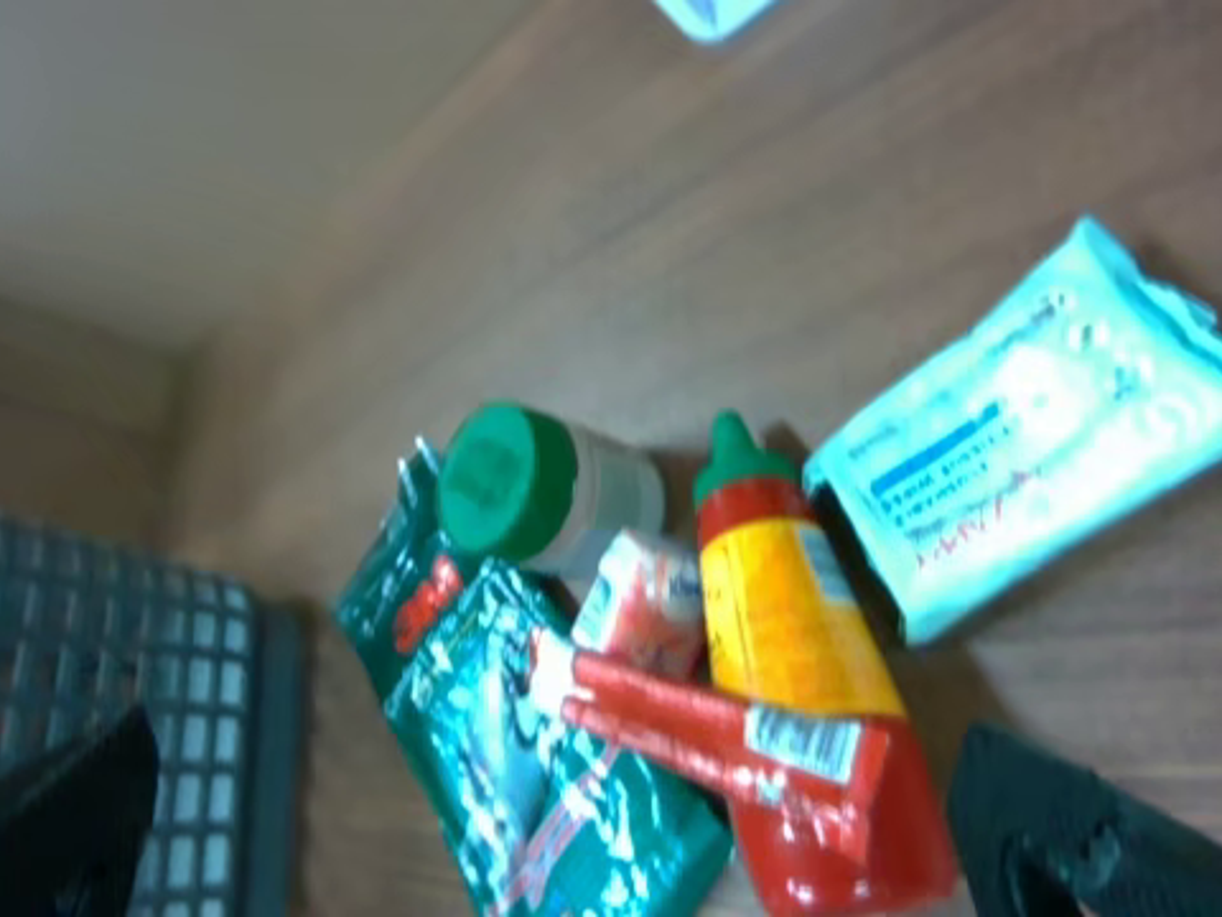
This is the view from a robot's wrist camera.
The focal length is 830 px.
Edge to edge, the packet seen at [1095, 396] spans 7.0 cm.
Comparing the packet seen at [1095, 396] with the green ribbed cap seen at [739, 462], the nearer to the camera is the packet.
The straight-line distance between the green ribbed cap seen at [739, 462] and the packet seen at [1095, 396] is 11.4 cm.
